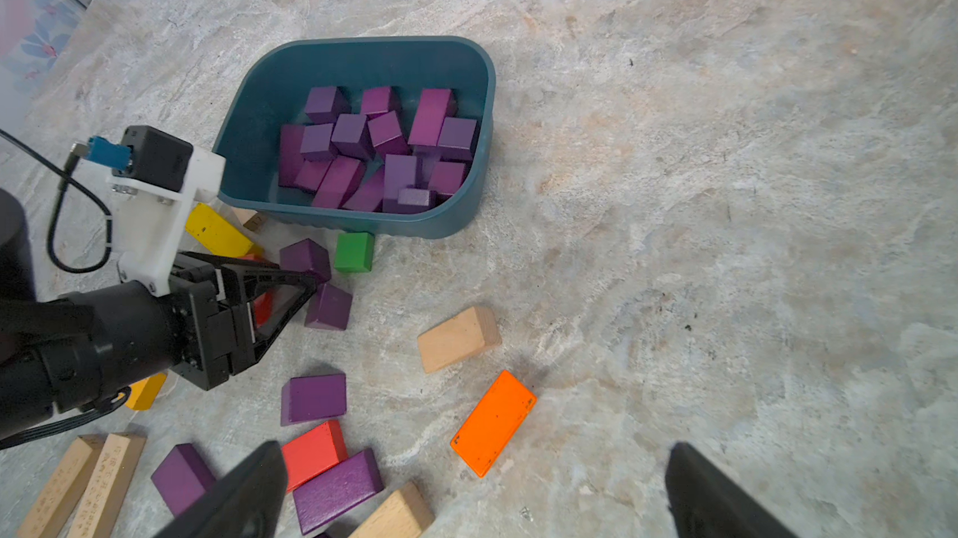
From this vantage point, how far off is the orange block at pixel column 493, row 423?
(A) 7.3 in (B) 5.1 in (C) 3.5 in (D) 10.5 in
(D)
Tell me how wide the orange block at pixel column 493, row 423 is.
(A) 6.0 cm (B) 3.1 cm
(B)
